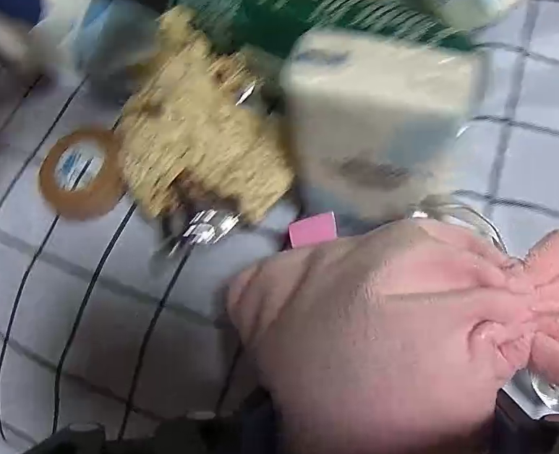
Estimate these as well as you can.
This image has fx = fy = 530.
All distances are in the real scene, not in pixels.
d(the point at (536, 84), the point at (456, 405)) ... 177 mm
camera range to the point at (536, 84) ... 222 mm
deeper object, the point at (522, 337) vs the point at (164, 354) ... The point at (164, 354)
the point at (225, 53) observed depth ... 230 mm
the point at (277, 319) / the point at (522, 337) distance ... 58 mm
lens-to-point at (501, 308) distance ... 110 mm
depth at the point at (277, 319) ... 131 mm
